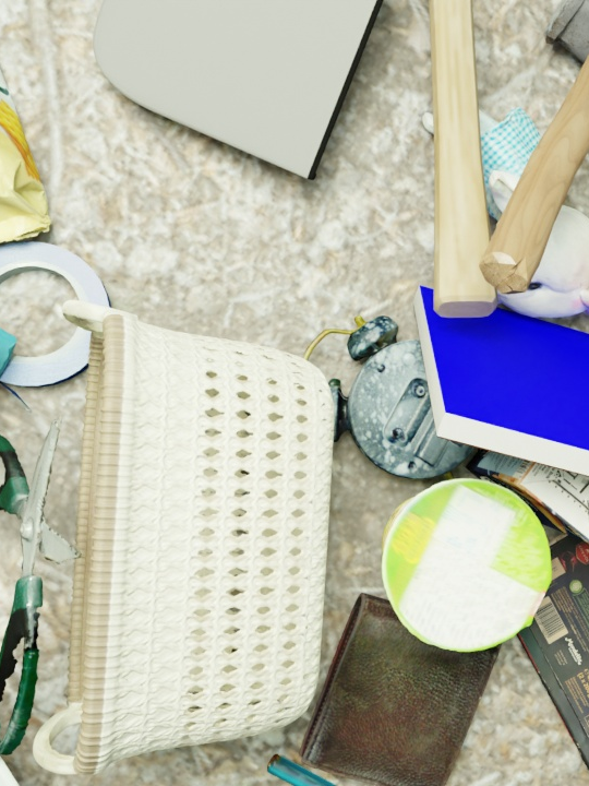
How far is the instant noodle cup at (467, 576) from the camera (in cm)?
62.0
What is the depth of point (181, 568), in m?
0.493
